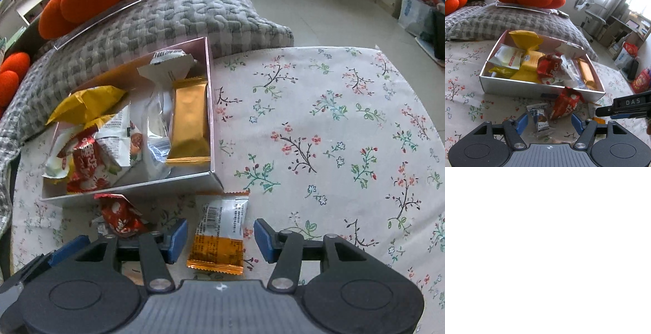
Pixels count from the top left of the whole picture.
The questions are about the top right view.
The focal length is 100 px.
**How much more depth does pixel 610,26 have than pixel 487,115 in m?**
1.488 metres

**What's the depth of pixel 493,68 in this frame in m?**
0.166 metres

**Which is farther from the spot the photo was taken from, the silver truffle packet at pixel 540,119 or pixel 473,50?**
pixel 473,50

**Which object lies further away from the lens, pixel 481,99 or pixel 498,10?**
pixel 498,10

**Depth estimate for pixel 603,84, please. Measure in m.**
0.316 metres

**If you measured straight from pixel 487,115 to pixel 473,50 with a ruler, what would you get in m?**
0.200 metres

